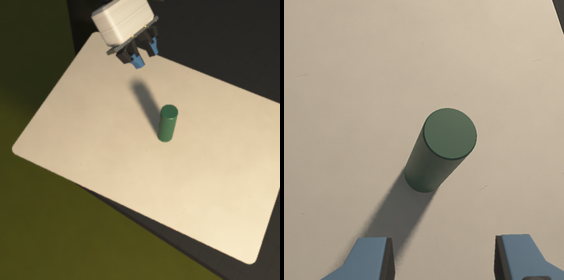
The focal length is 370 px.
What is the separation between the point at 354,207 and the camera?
25.4cm

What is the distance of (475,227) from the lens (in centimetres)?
26.3

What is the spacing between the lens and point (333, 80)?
28.3cm

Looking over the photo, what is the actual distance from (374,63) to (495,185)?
0.444 feet

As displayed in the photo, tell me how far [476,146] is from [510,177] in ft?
0.117

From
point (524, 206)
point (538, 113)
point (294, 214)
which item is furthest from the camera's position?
point (538, 113)

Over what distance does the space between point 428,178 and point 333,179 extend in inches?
2.91

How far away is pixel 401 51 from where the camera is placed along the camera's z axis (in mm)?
302

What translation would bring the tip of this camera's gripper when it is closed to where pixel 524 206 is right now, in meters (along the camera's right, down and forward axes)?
(0.070, 0.018, 0.169)

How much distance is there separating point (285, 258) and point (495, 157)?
163mm

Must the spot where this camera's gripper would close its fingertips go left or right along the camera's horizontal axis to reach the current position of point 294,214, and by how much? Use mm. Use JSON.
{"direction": "left", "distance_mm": 91}

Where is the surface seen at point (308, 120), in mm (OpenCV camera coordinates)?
(-83, -14, 269)

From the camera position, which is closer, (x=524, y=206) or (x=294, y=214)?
(x=294, y=214)

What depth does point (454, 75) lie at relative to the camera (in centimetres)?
30.3

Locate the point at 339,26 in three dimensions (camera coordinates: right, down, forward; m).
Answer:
(-0.068, -0.092, 0.300)

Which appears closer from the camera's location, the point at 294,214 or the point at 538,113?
the point at 294,214

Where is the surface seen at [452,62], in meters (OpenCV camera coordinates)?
(0.024, -0.065, 0.307)

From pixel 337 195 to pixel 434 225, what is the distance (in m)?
0.070

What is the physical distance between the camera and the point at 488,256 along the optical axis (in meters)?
0.257

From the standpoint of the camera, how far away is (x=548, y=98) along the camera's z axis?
31.0 cm

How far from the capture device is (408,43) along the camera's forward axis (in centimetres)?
30.5

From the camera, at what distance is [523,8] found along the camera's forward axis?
0.339m

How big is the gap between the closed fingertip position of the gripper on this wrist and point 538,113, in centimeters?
22.5

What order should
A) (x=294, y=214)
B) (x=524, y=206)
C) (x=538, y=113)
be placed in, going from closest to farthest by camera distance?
1. (x=294, y=214)
2. (x=524, y=206)
3. (x=538, y=113)

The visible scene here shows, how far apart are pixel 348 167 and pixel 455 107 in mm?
96
